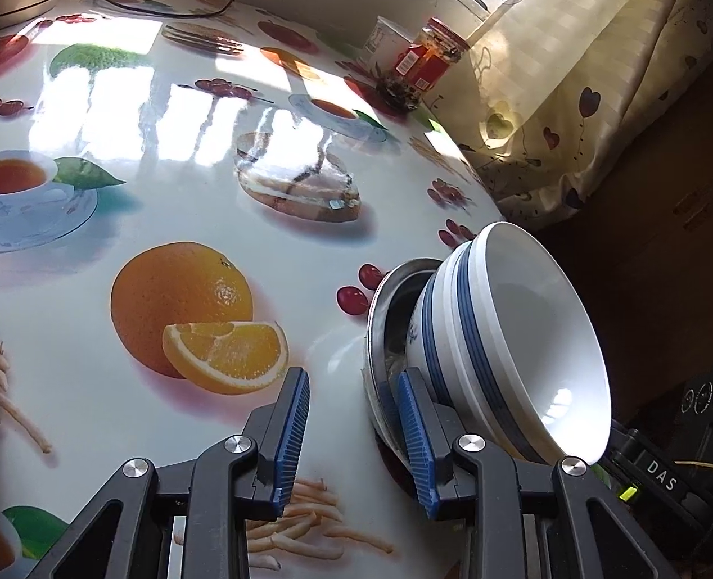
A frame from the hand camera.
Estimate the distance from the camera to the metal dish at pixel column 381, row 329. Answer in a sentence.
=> The distance from the camera to the metal dish at pixel column 381, row 329 is 0.135 m.
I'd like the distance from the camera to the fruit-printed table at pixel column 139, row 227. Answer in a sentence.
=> The distance from the camera to the fruit-printed table at pixel column 139, row 227 comes out to 0.135 m.
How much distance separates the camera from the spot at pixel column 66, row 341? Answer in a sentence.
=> The z-distance from the camera to the spot at pixel column 66, row 341 is 0.094 m.
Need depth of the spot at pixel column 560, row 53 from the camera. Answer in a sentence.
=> The distance between the lens and the spot at pixel column 560, row 53 is 0.411 m.
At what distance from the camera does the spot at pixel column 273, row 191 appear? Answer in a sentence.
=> The photo places the spot at pixel column 273, row 191 at a depth of 0.198 m.
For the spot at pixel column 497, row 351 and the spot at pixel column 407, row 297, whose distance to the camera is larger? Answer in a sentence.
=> Of the pair the spot at pixel column 497, row 351 and the spot at pixel column 407, row 297, the one farther out is the spot at pixel column 407, row 297.
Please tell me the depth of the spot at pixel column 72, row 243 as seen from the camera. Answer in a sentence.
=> The range from the camera to the spot at pixel column 72, row 243 is 0.111 m.
